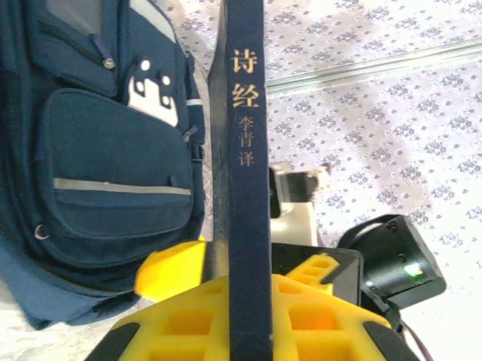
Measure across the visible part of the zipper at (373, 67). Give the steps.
True size ~ 4.8 cm
Opposite edges: (372, 60), (376, 78)
Apparent size = sqrt((376 - 372)**2 + (78 - 60)**2) = 18 px
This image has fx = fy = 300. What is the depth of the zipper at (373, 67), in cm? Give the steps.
Distance from the camera = focal length * true size / apparent size = 300 * 4.8 / 18 = 80.0 cm
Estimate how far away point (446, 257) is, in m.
0.689
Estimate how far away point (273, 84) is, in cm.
88.0
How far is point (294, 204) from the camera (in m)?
0.227
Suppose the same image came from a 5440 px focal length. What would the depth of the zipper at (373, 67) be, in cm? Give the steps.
Distance from the camera = focal length * true size / apparent size = 5440 * 4.8 / 18 = 1450.7 cm
